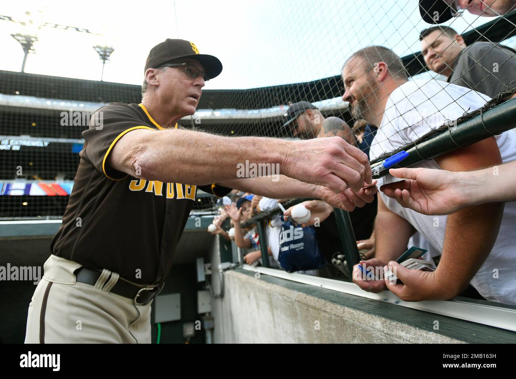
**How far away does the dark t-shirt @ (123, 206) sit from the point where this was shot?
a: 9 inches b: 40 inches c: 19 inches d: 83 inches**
b

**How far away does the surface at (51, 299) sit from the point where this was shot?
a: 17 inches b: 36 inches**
b

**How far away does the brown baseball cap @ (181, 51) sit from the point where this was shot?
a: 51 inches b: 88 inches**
a

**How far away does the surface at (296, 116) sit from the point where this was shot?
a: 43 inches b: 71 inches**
b

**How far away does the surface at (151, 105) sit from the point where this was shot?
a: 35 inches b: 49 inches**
b

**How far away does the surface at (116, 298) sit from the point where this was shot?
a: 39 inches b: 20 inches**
a

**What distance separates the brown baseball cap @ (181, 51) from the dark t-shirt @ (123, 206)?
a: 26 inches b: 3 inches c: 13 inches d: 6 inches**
a

